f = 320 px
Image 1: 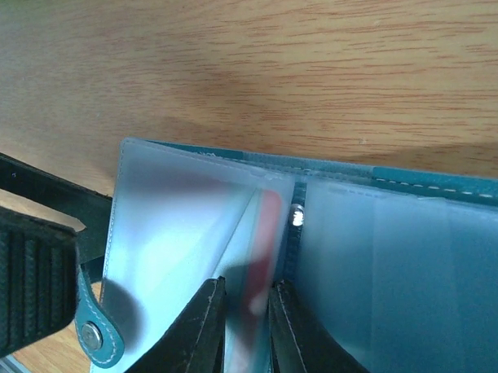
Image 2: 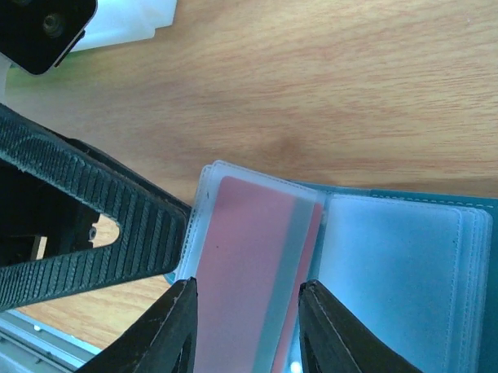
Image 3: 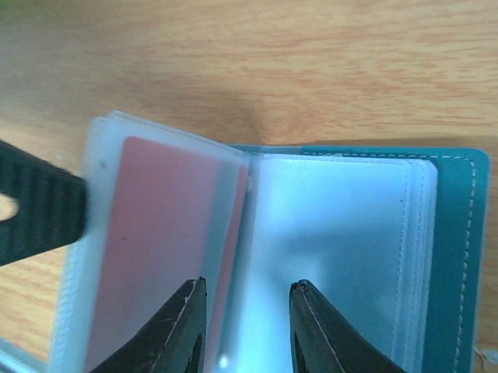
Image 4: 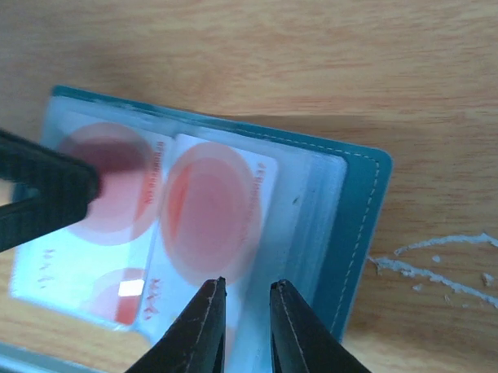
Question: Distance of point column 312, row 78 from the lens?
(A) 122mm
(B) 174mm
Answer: (A)

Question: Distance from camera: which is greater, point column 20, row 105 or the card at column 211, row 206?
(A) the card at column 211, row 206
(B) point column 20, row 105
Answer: (B)

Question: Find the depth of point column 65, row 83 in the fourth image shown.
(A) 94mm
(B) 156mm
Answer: (B)

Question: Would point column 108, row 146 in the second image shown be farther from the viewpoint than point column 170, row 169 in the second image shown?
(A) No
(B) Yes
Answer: (B)

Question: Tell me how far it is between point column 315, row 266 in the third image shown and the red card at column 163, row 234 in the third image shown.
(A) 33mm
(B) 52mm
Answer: (B)

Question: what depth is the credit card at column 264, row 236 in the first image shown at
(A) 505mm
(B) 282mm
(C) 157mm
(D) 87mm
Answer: (D)

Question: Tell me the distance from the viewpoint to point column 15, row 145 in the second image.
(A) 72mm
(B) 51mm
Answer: (A)

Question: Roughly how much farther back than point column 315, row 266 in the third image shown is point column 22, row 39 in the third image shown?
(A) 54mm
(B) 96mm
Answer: (B)

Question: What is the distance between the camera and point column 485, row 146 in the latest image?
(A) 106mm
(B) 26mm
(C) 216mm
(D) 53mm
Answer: (A)

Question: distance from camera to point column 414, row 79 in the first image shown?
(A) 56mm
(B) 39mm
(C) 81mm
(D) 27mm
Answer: (C)

